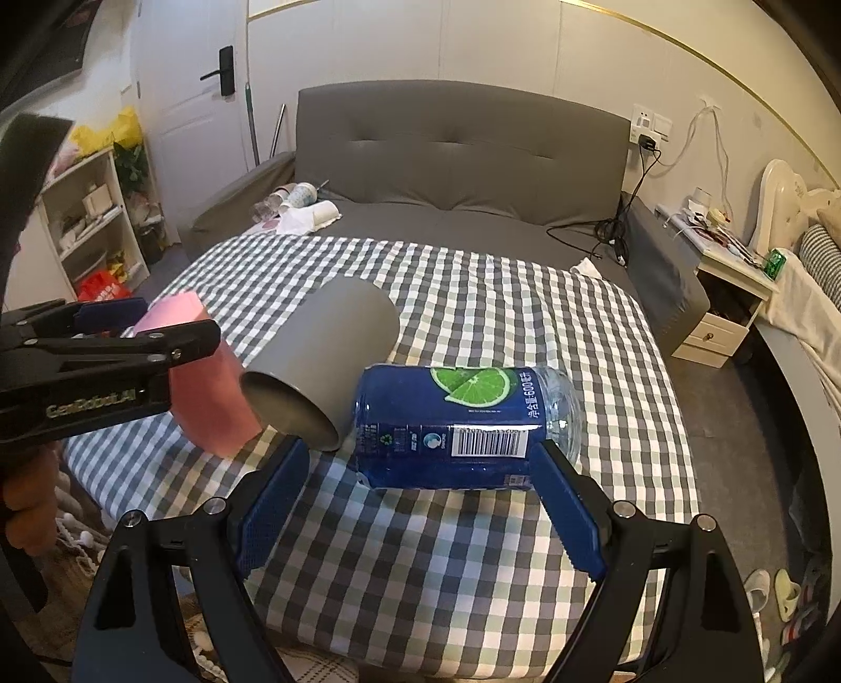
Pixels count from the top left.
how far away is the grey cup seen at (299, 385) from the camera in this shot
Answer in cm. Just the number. 15.0
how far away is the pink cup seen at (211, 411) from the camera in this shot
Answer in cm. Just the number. 16.3
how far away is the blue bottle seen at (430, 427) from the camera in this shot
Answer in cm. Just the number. 14.1
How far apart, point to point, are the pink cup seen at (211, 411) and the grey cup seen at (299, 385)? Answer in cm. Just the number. 7.0
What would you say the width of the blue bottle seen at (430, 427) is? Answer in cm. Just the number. 6.0
